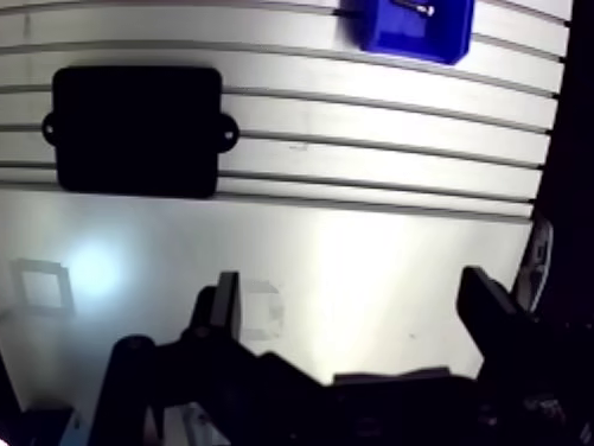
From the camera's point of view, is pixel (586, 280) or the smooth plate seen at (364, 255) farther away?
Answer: Pixel (586, 280).
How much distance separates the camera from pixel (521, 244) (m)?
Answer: Around 0.583 m.
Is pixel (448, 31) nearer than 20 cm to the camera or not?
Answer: No.
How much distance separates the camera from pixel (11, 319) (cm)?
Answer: Around 59.0 cm.
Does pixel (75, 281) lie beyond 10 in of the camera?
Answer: Yes.
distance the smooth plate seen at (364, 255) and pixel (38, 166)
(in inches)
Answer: Around 17.2 in.
